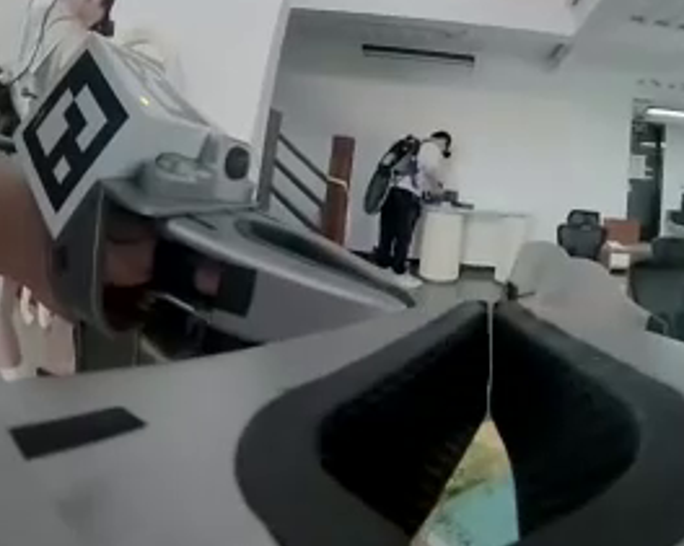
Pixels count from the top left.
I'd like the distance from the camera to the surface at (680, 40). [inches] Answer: 82.3 in
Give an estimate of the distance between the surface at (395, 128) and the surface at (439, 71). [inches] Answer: 31.6 in
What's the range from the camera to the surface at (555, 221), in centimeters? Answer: 381.1 cm
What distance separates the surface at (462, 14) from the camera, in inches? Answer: 101.6 in
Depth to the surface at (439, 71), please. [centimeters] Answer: 375.3 cm
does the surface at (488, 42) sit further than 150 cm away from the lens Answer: yes
